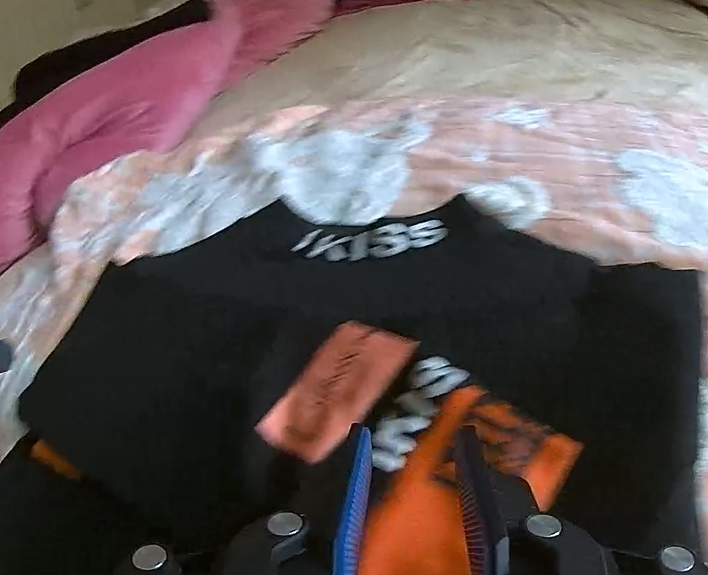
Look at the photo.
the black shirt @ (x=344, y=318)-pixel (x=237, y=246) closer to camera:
The black shirt @ (x=344, y=318).
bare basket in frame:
No.
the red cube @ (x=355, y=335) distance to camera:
Not in frame.
